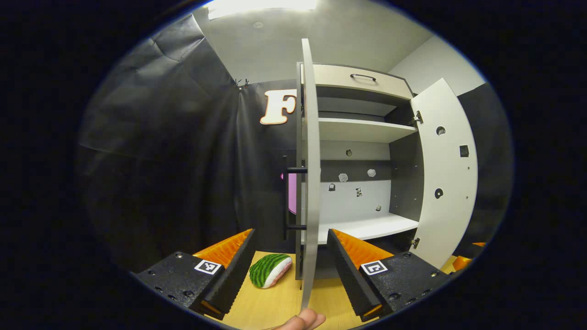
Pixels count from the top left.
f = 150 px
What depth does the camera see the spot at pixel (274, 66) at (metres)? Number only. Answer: 1.046
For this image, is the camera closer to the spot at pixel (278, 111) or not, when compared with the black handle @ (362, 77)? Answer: No
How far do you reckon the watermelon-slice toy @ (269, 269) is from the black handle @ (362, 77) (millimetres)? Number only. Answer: 946
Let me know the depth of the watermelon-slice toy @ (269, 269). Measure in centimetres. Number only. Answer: 44.2
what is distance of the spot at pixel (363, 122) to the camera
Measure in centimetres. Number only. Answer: 43.0
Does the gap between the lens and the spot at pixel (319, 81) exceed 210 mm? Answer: Yes
